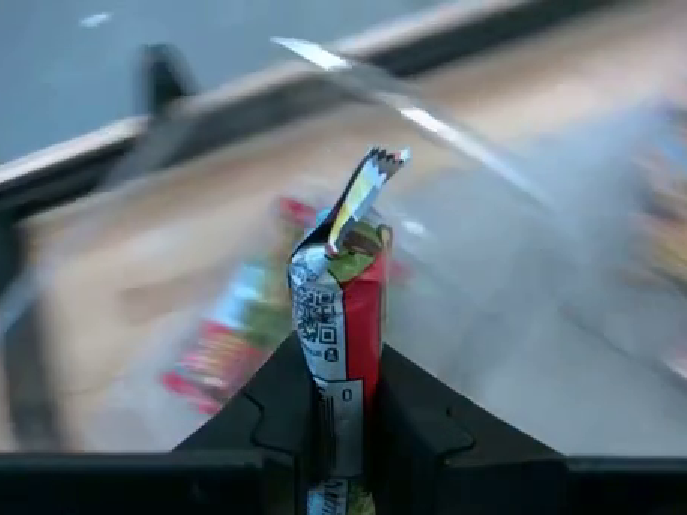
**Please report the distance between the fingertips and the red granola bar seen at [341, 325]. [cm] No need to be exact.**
approximately 4 centimetres

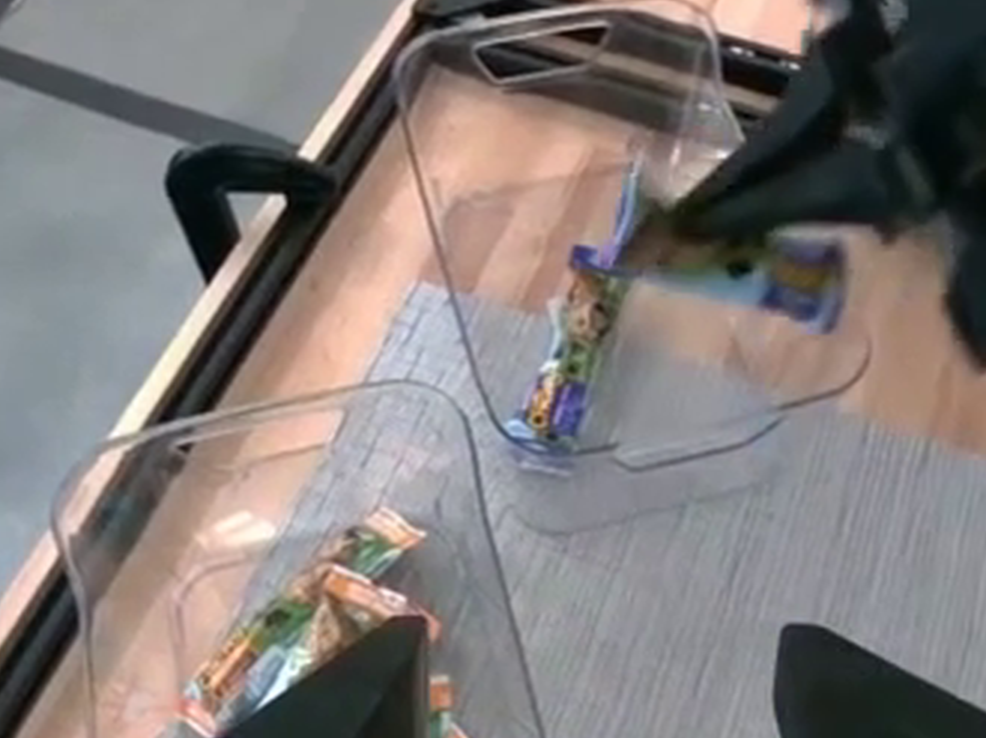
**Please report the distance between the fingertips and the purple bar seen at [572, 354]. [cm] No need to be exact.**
approximately 42 centimetres

